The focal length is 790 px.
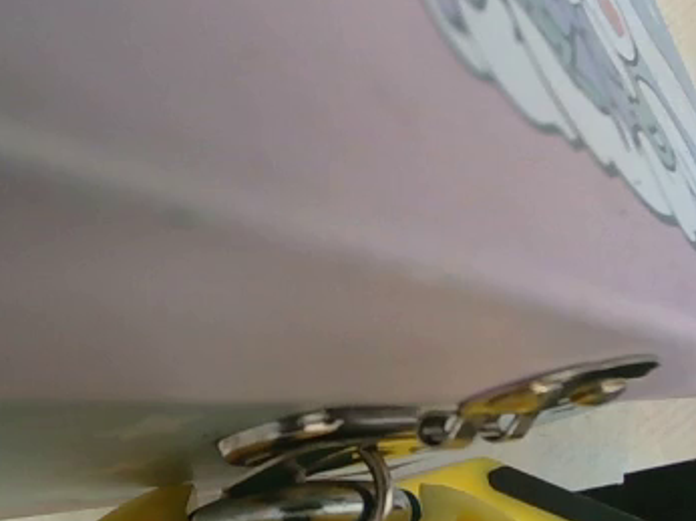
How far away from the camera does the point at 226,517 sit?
3.01 inches

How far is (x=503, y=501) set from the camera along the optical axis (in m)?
0.139

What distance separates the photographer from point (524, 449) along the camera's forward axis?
33.5 centimetres

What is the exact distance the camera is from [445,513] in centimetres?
8.4

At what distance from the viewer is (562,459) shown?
37.3 centimetres

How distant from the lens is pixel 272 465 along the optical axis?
79 mm

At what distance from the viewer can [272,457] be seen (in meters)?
0.079

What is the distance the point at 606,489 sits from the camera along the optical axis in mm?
183
